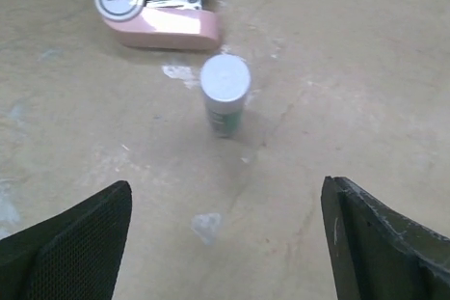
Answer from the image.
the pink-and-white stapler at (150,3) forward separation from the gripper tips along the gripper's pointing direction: 4.6 inches
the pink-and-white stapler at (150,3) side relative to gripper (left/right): left
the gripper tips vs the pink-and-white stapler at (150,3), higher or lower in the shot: lower
